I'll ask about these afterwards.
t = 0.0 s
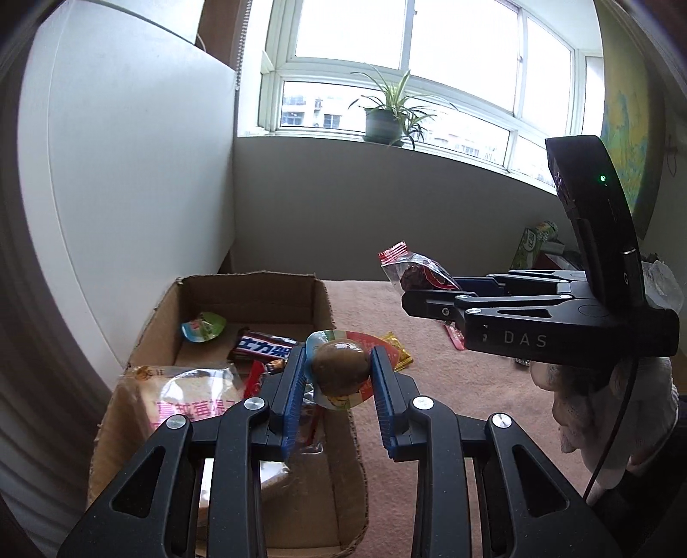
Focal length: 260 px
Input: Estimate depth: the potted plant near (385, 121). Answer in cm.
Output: 70.4 centimetres.
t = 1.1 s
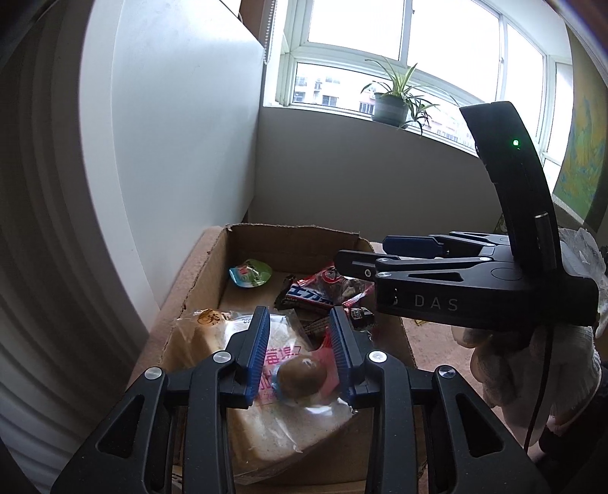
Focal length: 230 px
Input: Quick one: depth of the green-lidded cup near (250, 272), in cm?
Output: Around 25.6 centimetres.
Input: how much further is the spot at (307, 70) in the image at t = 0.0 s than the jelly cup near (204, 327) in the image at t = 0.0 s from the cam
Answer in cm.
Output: It's 80.6 centimetres farther away.
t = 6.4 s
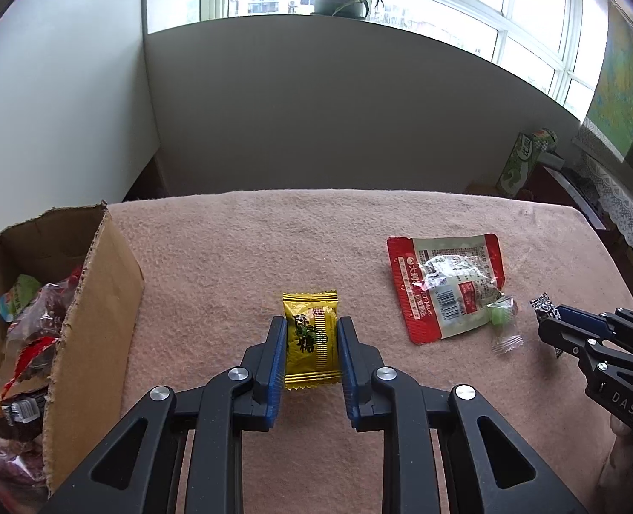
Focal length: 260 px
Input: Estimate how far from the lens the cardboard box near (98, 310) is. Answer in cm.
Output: The camera is 8.8 centimetres from the cardboard box near (98, 310).
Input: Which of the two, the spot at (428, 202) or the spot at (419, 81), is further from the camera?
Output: The farther one is the spot at (419, 81).
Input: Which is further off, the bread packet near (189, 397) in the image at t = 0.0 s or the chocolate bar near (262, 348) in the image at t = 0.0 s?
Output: The more distant is the chocolate bar.
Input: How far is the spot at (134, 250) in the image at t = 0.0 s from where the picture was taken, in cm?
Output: It's 25.5 centimetres away.
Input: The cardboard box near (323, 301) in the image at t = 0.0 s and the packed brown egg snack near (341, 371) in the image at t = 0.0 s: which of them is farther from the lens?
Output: My answer is the cardboard box.
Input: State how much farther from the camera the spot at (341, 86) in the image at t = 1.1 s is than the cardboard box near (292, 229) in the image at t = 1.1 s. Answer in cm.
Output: Looks like 90.5 centimetres.
